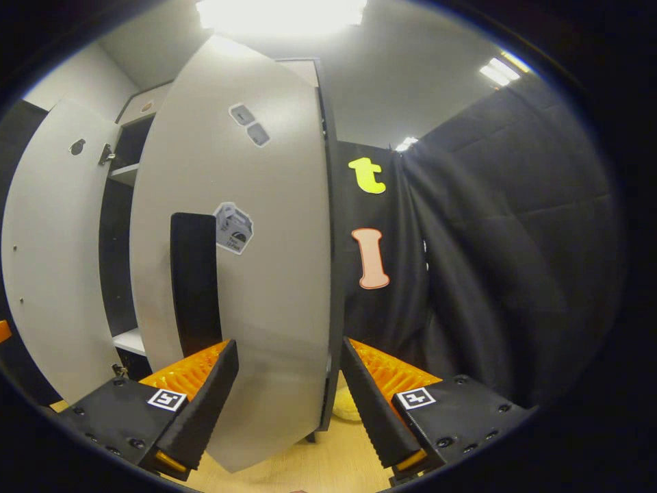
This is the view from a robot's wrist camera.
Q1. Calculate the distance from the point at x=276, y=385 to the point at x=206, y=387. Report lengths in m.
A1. I get 0.257 meters.

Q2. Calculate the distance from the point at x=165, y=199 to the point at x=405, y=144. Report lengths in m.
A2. I get 1.527 meters.

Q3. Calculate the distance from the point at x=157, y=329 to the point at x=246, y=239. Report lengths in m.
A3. I get 0.195 meters.

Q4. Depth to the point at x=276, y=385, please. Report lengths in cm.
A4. 26.8 centimeters, roughly.

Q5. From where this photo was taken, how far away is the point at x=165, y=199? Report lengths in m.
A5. About 0.228 meters.

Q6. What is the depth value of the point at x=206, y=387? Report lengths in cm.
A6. Roughly 7.2 centimeters.

